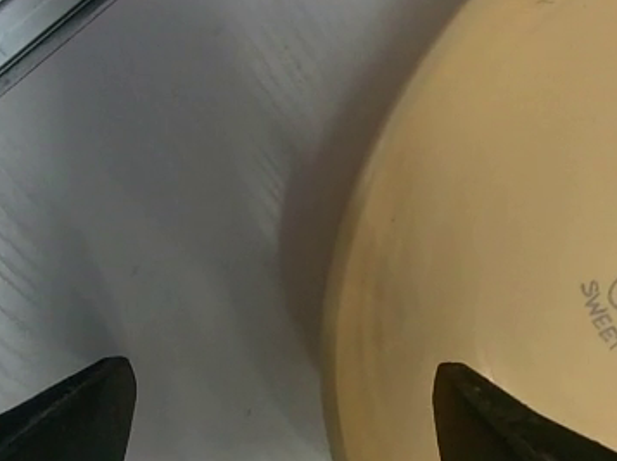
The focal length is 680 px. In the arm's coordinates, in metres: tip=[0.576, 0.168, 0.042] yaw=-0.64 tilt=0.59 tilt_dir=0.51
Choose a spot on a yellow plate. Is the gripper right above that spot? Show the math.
Yellow plate: pixel (610, 211)
Going straight down, the gripper lands at: (270, 343)
Error right in the picture ≈ 0.082 m
Error up in the picture ≈ 0.031 m
Picture right, in the arm's axes = (cos(yaw), sin(yaw)) = (cos(-0.64), sin(-0.64)) = (0.802, -0.597)
Picture up, in the arm's axes = (-sin(yaw), cos(yaw)) = (0.597, 0.802)
Move = error right × picture right + error up × picture up = 0.082 × (0.802, -0.597) + 0.031 × (0.597, 0.802) = (0.084, -0.024) m
Goal = tip + move = (0.576, 0.168) + (0.084, -0.024) = (0.660, 0.144) m
Length of the move = √(0.084² + (-0.024)²) = 0.087 m
Lined up (within 0.02 m)? 0.087 ≥ 0.02, so no
